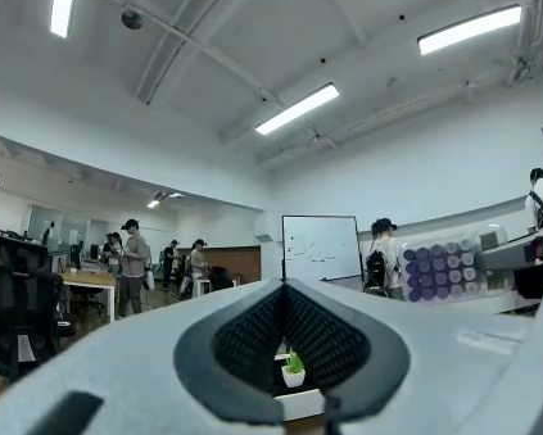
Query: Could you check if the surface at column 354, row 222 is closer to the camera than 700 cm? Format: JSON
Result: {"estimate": true}
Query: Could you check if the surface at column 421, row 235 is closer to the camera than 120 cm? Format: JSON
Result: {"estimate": false}
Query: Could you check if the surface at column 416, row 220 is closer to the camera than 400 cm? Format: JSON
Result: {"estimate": true}
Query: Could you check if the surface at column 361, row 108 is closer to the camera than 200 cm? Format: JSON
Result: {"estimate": false}
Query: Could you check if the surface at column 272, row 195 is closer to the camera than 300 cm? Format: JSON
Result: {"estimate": false}
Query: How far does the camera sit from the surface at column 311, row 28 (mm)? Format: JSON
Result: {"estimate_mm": 1468}
